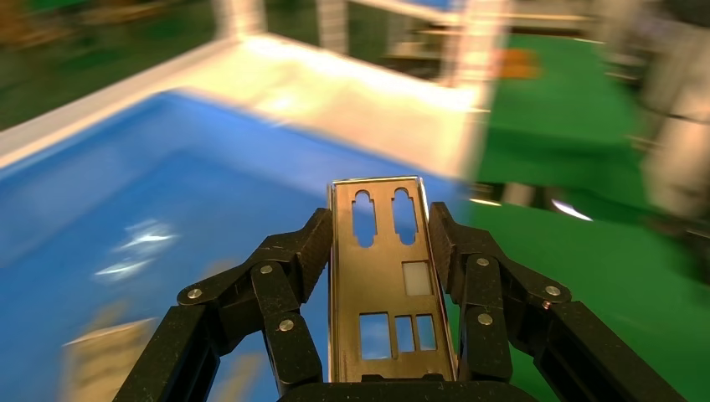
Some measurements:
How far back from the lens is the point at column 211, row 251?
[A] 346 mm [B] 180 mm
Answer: A
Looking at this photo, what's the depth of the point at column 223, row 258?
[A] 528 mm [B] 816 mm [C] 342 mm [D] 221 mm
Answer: C
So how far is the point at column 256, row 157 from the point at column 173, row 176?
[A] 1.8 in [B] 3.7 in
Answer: B
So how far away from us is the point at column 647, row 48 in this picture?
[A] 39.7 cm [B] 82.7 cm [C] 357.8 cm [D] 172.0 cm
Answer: D
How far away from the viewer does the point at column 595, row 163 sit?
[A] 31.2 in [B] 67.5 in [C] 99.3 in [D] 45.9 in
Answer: D
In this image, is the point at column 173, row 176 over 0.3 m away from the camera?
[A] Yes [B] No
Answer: A
